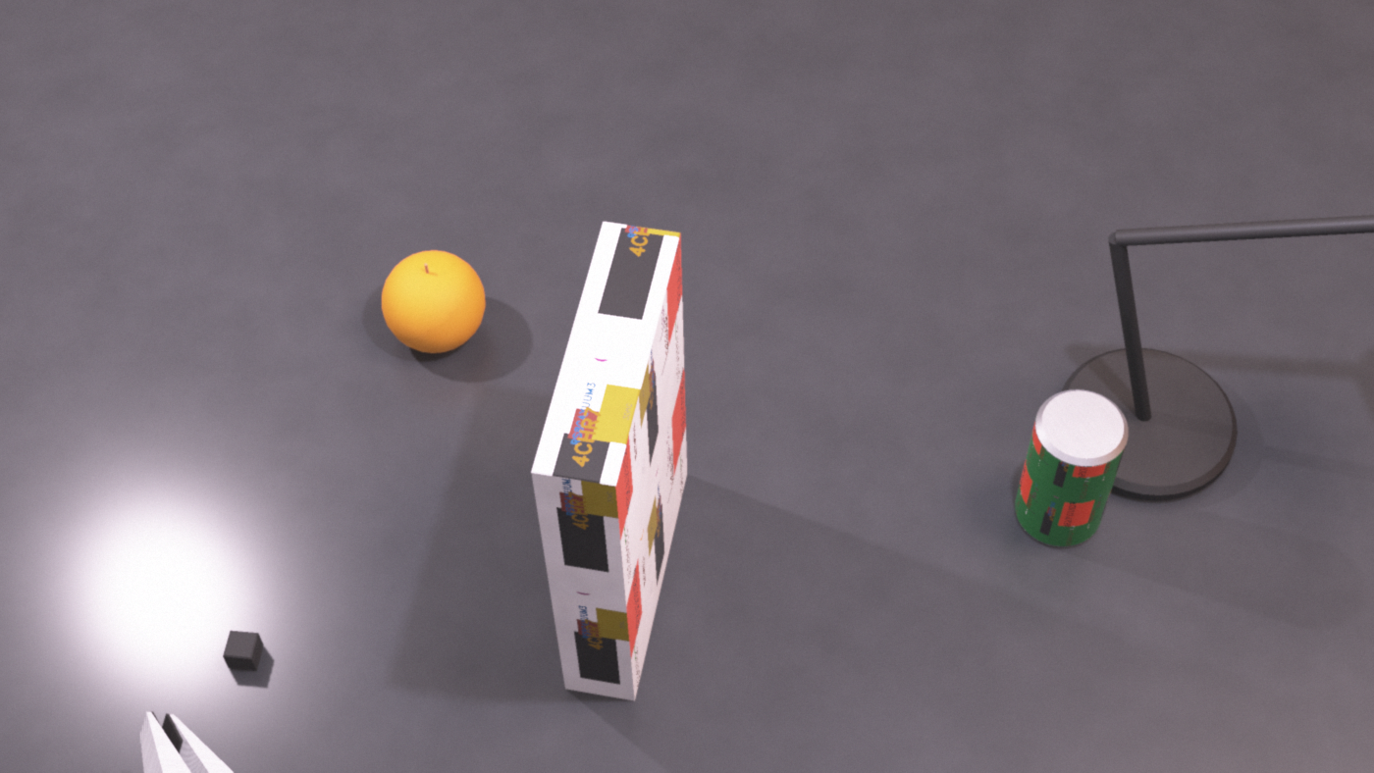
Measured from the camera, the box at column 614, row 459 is 1.11 m away.
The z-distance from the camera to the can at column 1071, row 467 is 1.32 m.
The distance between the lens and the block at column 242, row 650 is 1.35 m.
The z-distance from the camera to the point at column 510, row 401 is 1.50 m.
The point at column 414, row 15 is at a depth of 1.75 m.
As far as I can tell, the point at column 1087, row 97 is 1.68 m from the camera.
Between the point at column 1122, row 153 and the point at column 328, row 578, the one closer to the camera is the point at column 328, row 578.
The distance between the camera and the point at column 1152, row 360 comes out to 1.49 m.
